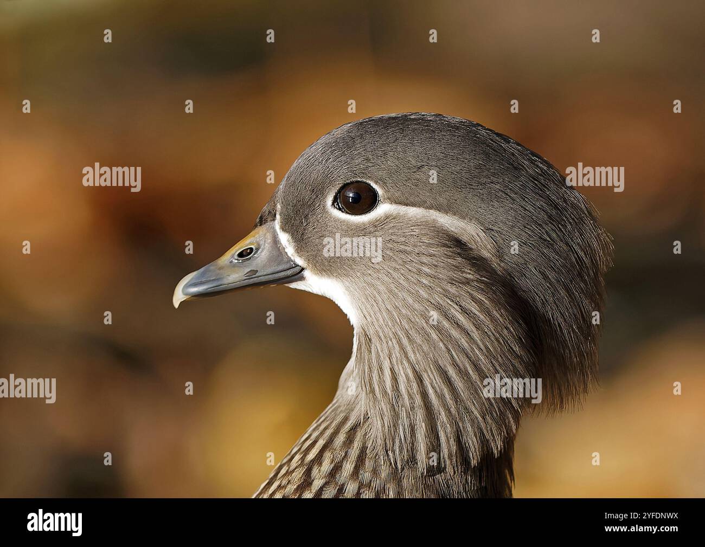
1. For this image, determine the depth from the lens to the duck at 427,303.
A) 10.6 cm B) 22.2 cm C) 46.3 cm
B
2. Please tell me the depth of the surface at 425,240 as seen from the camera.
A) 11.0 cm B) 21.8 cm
B
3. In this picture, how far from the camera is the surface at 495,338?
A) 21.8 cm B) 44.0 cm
A
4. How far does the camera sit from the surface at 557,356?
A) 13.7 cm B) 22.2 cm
B
